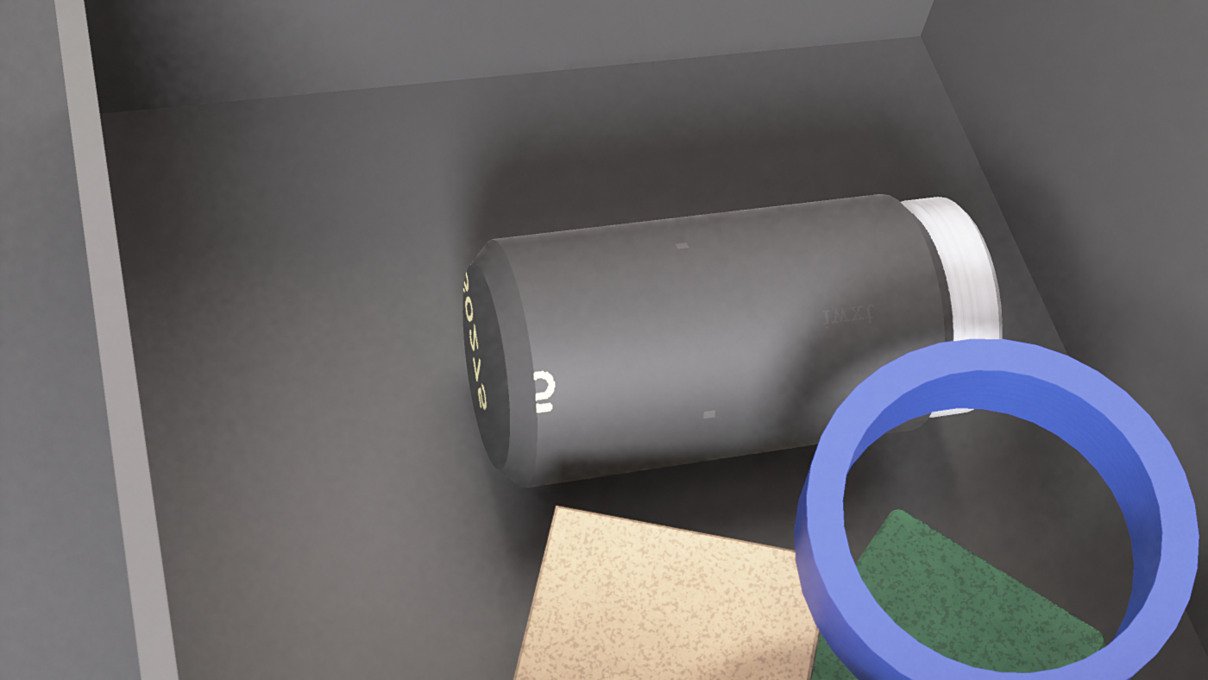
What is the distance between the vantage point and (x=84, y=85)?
40.1 cm

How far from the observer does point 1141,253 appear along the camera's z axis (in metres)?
0.558

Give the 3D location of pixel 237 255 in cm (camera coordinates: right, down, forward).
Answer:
(-11.2, -2.6, 58.8)

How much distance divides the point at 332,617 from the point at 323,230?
0.440 feet

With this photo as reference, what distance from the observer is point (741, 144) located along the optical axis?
2.108 ft

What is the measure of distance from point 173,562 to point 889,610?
0.640 feet

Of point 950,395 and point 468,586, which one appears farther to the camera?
point 468,586

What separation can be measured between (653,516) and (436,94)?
172mm

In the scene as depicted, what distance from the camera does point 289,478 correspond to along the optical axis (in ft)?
1.788

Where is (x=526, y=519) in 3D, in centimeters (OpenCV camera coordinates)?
(-2.2, 5.1, 54.8)

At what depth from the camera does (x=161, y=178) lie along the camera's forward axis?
0.601 meters

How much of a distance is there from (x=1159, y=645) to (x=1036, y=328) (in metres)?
0.187

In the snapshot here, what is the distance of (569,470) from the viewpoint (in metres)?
0.522

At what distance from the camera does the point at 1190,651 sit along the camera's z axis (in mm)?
552

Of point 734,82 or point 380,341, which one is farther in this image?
point 734,82

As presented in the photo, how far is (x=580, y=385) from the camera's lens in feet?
1.658

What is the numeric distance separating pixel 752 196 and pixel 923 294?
0.371 ft

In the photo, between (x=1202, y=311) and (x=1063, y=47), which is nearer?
(x=1202, y=311)

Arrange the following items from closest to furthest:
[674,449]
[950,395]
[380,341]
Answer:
[950,395]
[674,449]
[380,341]

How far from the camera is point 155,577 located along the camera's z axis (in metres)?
0.338

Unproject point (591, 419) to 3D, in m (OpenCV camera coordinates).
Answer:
(-0.003, 0.021, 0.510)

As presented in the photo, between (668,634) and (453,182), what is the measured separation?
0.203 meters

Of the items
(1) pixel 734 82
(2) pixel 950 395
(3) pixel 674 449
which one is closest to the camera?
(2) pixel 950 395
